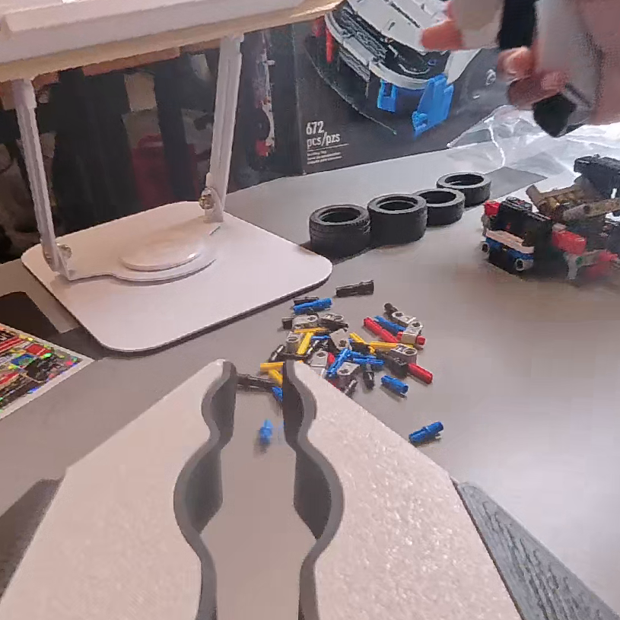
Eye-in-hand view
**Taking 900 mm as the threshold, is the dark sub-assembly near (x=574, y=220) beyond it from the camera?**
no

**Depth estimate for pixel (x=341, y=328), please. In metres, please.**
Pixel (x=341, y=328) sits about 0.36 m away.

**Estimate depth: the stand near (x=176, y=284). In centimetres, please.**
Estimated at 43 cm.

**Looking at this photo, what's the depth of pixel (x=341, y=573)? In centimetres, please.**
Roughly 7 cm.

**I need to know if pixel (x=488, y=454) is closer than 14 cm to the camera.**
no

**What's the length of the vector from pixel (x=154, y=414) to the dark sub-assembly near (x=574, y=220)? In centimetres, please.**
Somewhere around 36 cm.

